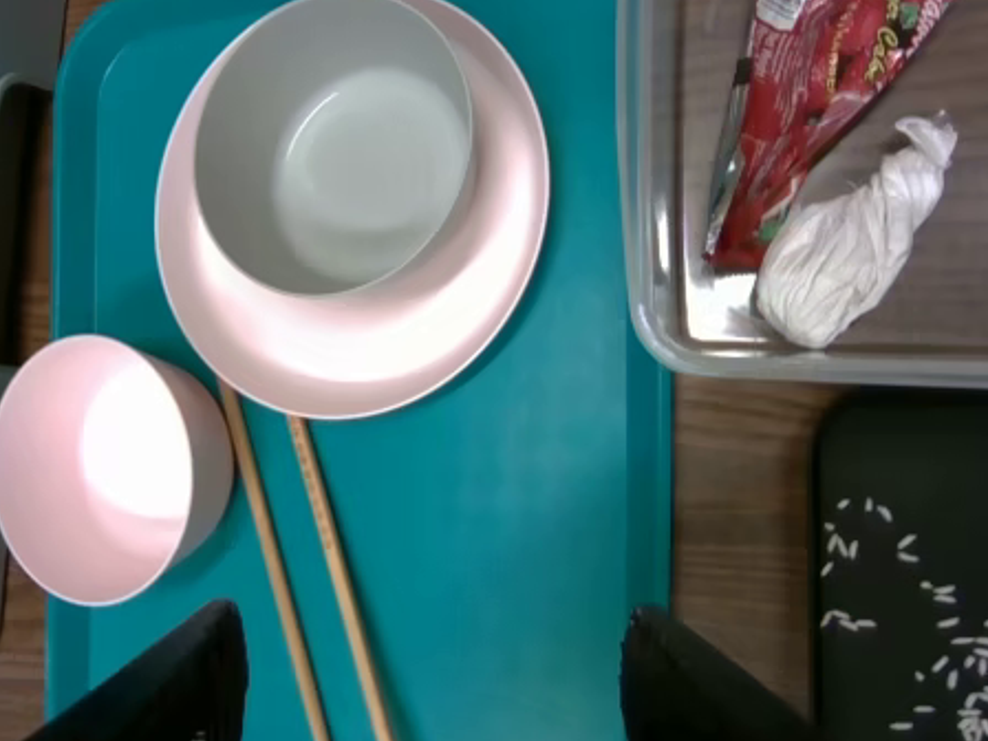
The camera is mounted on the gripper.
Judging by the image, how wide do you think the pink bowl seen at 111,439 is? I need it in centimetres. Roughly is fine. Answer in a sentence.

The breadth of the pink bowl seen at 111,439 is about 12 cm.

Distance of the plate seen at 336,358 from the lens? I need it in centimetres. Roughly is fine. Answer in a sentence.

The camera is separated from the plate seen at 336,358 by 32 cm.

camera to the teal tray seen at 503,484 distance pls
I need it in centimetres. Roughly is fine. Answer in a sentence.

The teal tray seen at 503,484 is at a depth of 30 cm.

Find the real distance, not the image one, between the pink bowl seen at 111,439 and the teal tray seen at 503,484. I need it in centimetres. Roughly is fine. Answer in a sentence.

In the real scene, the pink bowl seen at 111,439 and the teal tray seen at 503,484 are separated by 20 cm, point to point.

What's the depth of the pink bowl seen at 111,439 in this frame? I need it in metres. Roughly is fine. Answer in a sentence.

The pink bowl seen at 111,439 is at a depth of 0.36 m.

